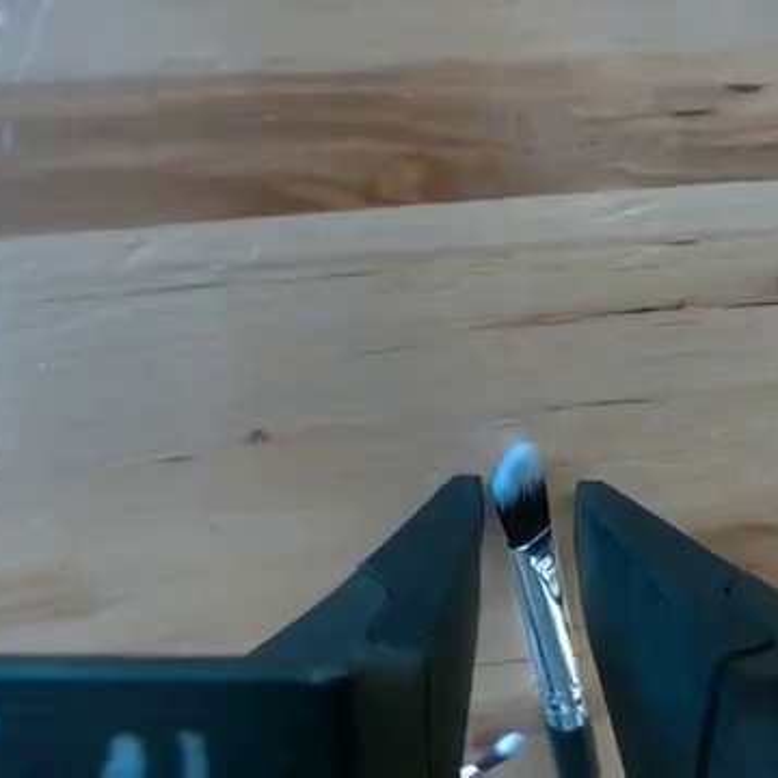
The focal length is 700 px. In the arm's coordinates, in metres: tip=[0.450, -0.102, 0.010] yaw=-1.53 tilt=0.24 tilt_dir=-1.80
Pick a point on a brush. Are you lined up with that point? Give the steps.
Brush: at (532, 584)
Where the gripper would land: (538, 517)
Error right in the image ≈ -0.003 m
Error up in the image ≈ -0.008 m
Image right, in the arm's axes = (cos(yaw), sin(yaw)) = (cos(-1.53), sin(-1.53)) = (0.041, -0.999)
Image up, in the arm's axes = (-sin(yaw), cos(yaw)) = (0.999, 0.041)
Move = error right × image right + error up × image up = -0.003 × (0.041, -0.999) + (-0.008) × (0.999, 0.041) = (-0.008, 0.003) m
New position = tip + move = (0.450, -0.102) + (-0.008, 0.003) = (0.442, -0.099) m
Length of the move = √((-0.008)² + 0.003²) = 0.009 m
Lined up (within 0.02 m)? 0.009 < 0.02, so yes
